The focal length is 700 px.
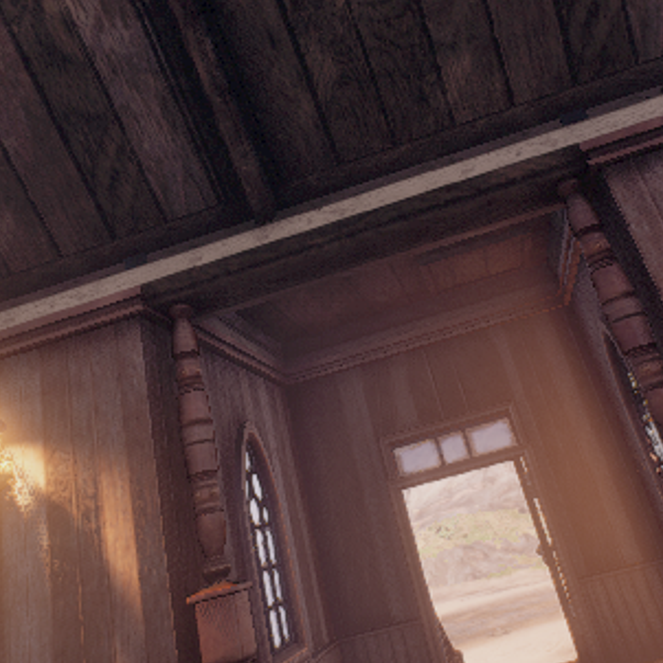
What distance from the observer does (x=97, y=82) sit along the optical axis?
5.25 meters

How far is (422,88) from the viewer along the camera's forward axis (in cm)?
528

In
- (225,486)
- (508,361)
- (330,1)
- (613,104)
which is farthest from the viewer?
(508,361)

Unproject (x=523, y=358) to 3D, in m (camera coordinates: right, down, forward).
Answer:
(2.39, 0.27, 8.95)

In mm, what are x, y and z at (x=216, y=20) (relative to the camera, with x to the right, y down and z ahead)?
(-880, -2365, 5004)

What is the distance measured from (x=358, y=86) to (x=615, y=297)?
246cm

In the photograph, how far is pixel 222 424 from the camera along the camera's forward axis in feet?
23.2

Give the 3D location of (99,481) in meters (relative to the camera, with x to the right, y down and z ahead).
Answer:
(-1.74, 1.07, 5.60)

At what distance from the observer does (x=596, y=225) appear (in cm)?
515

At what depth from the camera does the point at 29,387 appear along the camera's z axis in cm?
593

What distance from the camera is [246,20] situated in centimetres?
500

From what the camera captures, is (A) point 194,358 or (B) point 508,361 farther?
(B) point 508,361

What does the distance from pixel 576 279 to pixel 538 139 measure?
2.97 meters

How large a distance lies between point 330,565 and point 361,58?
243 inches

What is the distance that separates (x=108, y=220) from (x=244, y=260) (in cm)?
126

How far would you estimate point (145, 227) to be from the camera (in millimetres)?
5904

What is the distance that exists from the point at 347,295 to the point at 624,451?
11.9ft

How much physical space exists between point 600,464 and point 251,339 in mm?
4274

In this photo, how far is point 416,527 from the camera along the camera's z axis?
130 ft

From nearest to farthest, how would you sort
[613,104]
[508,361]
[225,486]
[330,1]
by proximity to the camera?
1. [330,1]
2. [613,104]
3. [225,486]
4. [508,361]

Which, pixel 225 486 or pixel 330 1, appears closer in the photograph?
pixel 330 1

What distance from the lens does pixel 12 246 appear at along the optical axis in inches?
236
